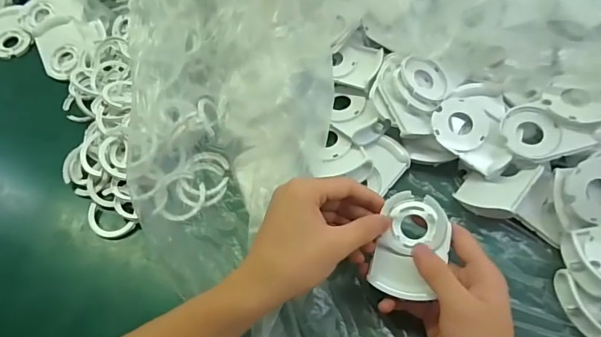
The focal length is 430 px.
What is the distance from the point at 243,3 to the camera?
443 millimetres

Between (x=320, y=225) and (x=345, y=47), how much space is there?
0.831 feet

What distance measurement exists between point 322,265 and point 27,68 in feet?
1.589

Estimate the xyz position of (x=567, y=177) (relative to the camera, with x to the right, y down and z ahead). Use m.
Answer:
(0.234, 0.008, 0.392)

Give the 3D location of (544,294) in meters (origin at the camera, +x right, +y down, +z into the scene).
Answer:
(0.206, 0.107, 0.379)

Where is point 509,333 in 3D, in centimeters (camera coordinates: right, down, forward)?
(14.2, 11.3, 30.4)

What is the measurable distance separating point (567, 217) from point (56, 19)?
24.29 inches

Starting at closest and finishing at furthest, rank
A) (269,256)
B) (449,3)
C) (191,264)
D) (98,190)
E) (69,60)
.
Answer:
(269,256)
(191,264)
(98,190)
(449,3)
(69,60)

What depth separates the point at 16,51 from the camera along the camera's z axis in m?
0.563

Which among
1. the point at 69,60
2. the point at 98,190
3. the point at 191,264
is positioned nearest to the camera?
the point at 191,264

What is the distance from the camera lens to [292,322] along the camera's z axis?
1.174 feet

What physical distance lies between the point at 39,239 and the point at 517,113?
0.483 metres

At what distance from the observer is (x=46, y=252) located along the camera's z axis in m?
0.420

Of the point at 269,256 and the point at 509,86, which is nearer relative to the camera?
the point at 269,256

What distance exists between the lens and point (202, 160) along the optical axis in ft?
1.451

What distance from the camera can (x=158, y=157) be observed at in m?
0.443

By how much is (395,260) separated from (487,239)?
0.347ft

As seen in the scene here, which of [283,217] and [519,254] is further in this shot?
[519,254]

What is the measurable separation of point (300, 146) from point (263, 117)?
0.149ft

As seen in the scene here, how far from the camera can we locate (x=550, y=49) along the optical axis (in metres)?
0.463

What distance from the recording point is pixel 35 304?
395mm

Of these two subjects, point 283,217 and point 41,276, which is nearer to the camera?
point 283,217

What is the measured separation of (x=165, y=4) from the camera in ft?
1.444
